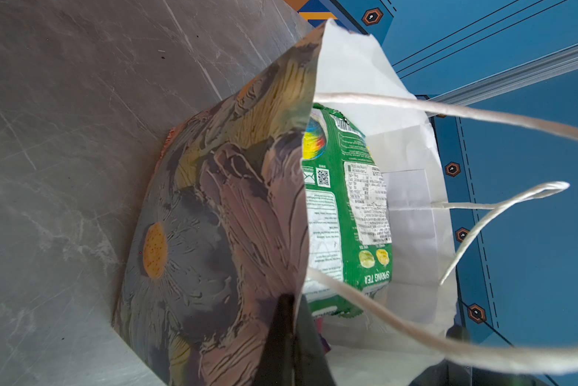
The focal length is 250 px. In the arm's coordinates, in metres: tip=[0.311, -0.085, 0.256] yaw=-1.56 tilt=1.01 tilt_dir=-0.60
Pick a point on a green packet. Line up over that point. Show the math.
Green packet: at (347, 206)
Where the gripper would land: (136, 272)
Error right in the picture ≈ 0.075 m
Error up in the picture ≈ 0.047 m
Picture right, in the arm's axes = (cos(yaw), sin(yaw)) = (cos(-1.56), sin(-1.56)) = (0.011, -1.000)
Picture up, in the arm's axes = (-sin(yaw), cos(yaw)) = (1.000, 0.011)
Move = error right × picture right + error up × picture up = 0.075 × (0.011, -1.000) + 0.047 × (1.000, 0.011) = (0.048, -0.074) m
New position = tip + move = (0.311, -0.085) + (0.048, -0.074) = (0.359, -0.159) m
Distance to move = √(0.048² + (-0.074)²) = 0.088 m
Lined up already (within 0.02 m)? 0.088 ≥ 0.02, so no
